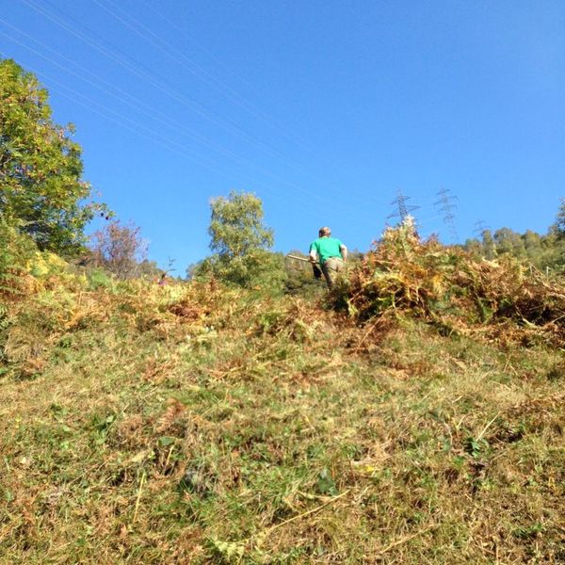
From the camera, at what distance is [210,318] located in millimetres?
5605

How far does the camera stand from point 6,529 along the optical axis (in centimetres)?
275

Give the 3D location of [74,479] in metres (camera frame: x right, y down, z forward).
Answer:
(-1.50, 1.43, 3.12)

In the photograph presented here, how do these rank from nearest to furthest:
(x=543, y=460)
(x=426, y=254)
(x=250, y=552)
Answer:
(x=250, y=552), (x=543, y=460), (x=426, y=254)

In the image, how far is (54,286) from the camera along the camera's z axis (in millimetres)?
6195

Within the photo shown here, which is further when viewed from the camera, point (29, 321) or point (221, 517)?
point (29, 321)

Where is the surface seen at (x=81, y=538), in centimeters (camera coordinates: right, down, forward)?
(-126, 160, 270)

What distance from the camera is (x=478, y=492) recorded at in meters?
2.79

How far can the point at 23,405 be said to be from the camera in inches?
151

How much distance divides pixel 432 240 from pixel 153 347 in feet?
15.0

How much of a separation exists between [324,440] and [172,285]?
403cm

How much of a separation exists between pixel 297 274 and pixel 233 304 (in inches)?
1479

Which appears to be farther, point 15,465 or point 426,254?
point 426,254

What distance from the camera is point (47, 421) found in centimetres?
363

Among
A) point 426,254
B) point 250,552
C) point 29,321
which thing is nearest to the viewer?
point 250,552

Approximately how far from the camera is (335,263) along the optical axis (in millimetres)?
8781

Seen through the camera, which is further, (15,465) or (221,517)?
(15,465)

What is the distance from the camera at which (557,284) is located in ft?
18.4

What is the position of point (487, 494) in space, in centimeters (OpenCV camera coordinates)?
(131, 136, 277)

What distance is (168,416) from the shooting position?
3.44 m

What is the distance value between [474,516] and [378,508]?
0.58 m

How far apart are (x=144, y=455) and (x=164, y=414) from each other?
354 mm

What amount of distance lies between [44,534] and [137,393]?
1.34m
